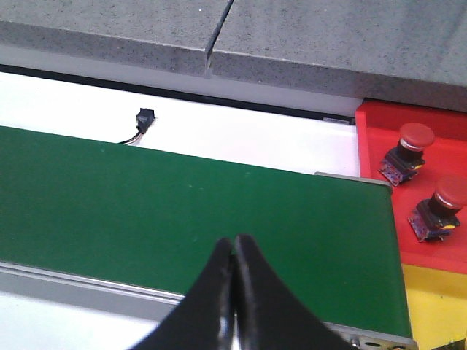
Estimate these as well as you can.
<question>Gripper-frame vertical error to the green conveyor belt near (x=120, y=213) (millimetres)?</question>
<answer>85 millimetres down.</answer>
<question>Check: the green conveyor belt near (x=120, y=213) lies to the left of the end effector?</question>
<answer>Yes.</answer>
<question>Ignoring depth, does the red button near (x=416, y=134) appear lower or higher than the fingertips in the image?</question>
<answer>Higher.</answer>
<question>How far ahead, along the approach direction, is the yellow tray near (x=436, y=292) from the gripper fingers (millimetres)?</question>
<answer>~195 millimetres.</answer>
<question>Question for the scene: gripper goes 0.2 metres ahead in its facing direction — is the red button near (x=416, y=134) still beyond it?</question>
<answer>Yes.</answer>
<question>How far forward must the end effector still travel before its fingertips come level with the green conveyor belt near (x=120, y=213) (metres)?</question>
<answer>~0.195 metres.</answer>
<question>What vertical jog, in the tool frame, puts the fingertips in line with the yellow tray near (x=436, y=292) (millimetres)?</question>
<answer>170 millimetres down.</answer>
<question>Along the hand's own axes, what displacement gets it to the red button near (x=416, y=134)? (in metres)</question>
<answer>0.202 metres right, then 0.038 metres down, then 0.297 metres forward.</answer>
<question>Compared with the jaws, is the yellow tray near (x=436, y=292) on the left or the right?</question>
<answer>Right.</answer>
